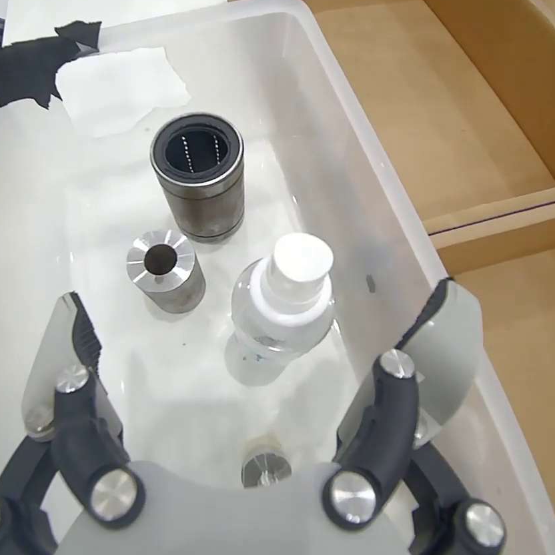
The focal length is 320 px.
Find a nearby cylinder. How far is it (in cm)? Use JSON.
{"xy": [164, 271], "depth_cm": 16.9}
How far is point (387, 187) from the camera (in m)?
0.13
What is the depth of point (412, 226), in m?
0.12
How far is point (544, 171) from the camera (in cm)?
24.5
